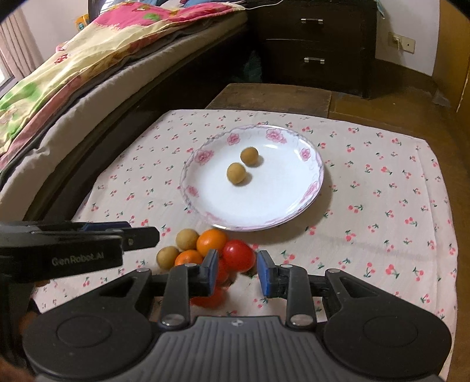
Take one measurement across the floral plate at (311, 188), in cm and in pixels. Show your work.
Real size ≈ 18.5 cm
Edge pixels: (185, 202), (319, 154)
Size in pixels = √((319 - 185)² + (202 - 154)²) = 142 px
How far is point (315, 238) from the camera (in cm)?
24.2
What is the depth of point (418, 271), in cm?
18.1
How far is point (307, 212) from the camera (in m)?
0.264
